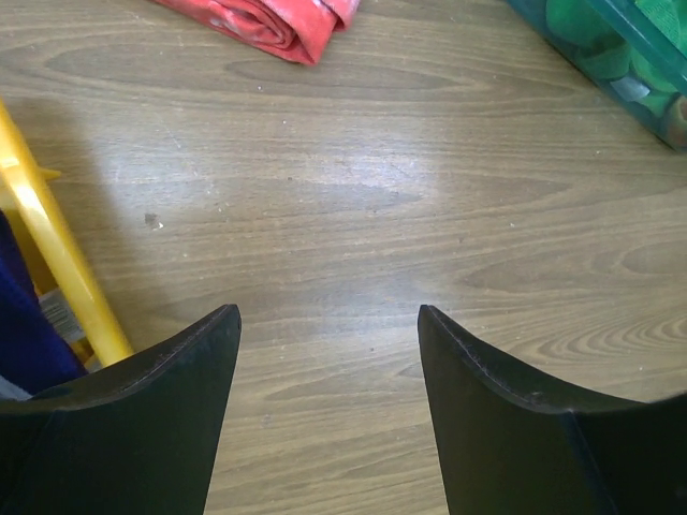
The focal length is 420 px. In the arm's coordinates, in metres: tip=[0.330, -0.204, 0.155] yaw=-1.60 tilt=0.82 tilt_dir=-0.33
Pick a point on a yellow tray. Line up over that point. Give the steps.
Yellow tray: at (54, 258)
Going straight down, the gripper lands at: (274, 271)
Offset right in the image ≈ -0.107 m
Offset up in the image ≈ 0.017 m
Image right, in the arm's axes = (cos(yaw), sin(yaw)) = (cos(-1.60), sin(-1.60)) = (-0.029, -1.000)
Image up, in the arm's axes = (-sin(yaw), cos(yaw)) = (1.000, -0.029)
Move = offset right × image right + offset up × image up = -0.107 × (-0.029, -1.000) + 0.017 × (1.000, -0.029) = (0.020, 0.107) m
New position = tip + move = (0.330, -0.204) + (0.020, 0.107) = (0.350, -0.097) m
Distance to move = √(0.020² + 0.107²) = 0.109 m
Lined up to begin with (within 0.02 m)? 0.109 ≥ 0.02, so no
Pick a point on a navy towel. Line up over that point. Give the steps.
Navy towel: at (22, 311)
Going straight down, the gripper lands at: (274, 271)
Offset right in the image ≈ -0.123 m
Offset up in the image ≈ -0.008 m
Image right, in the arm's axes = (cos(yaw), sin(yaw)) = (cos(-1.60), sin(-1.60)) = (-0.029, -1.000)
Image up, in the arm's axes = (-sin(yaw), cos(yaw)) = (1.000, -0.029)
Move = offset right × image right + offset up × image up = -0.123 × (-0.029, -1.000) + (-0.008) × (1.000, -0.029) = (-0.004, 0.123) m
New position = tip + move = (0.330, -0.204) + (-0.004, 0.123) = (0.326, -0.081) m
Distance to move = √((-0.004)² + 0.123²) = 0.123 m
Lined up to begin with (within 0.02 m)? 0.123 ≥ 0.02, so no
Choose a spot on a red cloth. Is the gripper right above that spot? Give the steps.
Red cloth: at (268, 21)
Going straight down, the gripper lands at: (274, 271)
Offset right in the image ≈ -0.005 m
Offset up in the image ≈ 0.143 m
Image right, in the arm's axes = (cos(yaw), sin(yaw)) = (cos(-1.60), sin(-1.60)) = (-0.029, -1.000)
Image up, in the arm's axes = (-sin(yaw), cos(yaw)) = (1.000, -0.029)
Move = offset right × image right + offset up × image up = -0.005 × (-0.029, -1.000) + 0.143 × (1.000, -0.029) = (0.143, 0.001) m
New position = tip + move = (0.330, -0.204) + (0.143, 0.001) = (0.473, -0.203) m
Distance to move = √(0.143² + 0.001²) = 0.143 m
Lined up (within 0.02 m)? 0.143 ≥ 0.02, so no
